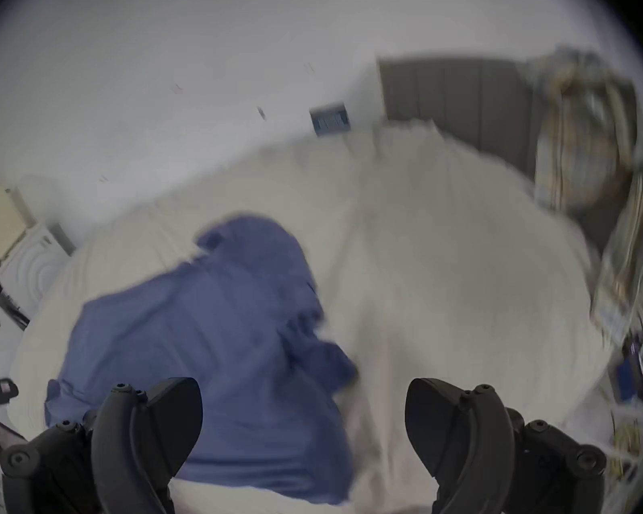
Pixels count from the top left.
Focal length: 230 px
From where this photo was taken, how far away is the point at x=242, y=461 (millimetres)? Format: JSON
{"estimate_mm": 146}
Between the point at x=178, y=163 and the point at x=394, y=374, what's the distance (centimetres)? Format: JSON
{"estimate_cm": 126}
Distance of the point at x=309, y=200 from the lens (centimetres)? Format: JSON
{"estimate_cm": 49}
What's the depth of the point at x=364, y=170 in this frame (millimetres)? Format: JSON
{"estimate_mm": 546}
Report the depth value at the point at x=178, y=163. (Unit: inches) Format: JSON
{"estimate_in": 38}
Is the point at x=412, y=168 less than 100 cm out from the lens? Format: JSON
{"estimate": true}
